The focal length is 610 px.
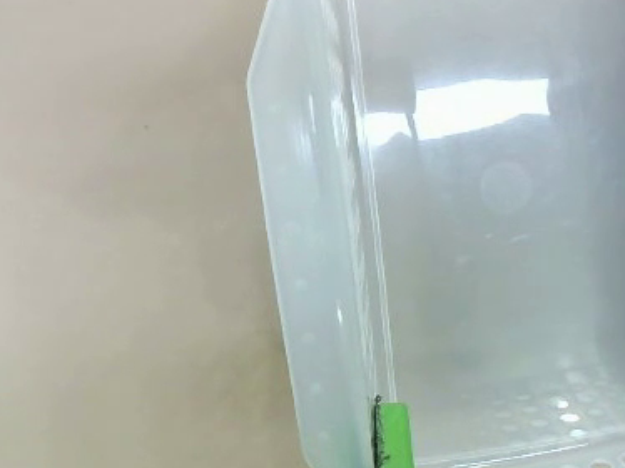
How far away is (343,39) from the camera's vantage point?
176 mm

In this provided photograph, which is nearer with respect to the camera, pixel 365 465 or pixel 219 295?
pixel 365 465

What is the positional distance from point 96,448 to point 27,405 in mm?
34

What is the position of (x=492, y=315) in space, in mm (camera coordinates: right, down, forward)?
(61, 27, 199)

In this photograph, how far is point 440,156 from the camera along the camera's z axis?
0.611 feet

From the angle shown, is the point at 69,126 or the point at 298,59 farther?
the point at 69,126

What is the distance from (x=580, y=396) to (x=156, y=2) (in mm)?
203

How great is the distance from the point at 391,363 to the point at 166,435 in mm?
91

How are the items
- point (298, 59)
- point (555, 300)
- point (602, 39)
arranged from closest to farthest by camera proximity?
point (298, 59) < point (602, 39) < point (555, 300)

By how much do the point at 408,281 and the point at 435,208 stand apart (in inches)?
1.03

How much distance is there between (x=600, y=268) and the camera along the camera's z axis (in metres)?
0.193

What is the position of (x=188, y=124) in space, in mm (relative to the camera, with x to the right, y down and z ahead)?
(-41, -36, 192)

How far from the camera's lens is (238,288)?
0.665ft

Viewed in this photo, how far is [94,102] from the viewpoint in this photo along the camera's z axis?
194 millimetres

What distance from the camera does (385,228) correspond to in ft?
0.639

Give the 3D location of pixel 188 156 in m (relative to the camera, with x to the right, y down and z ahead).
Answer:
(-0.041, -0.025, 0.195)

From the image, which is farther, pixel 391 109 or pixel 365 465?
pixel 391 109

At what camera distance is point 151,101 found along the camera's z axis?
0.192 metres

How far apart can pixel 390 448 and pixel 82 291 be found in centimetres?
13.6

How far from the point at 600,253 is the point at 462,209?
5.3cm

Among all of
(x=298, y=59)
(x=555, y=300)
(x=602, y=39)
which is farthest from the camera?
(x=555, y=300)

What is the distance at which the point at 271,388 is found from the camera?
210mm

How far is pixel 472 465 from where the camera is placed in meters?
0.208
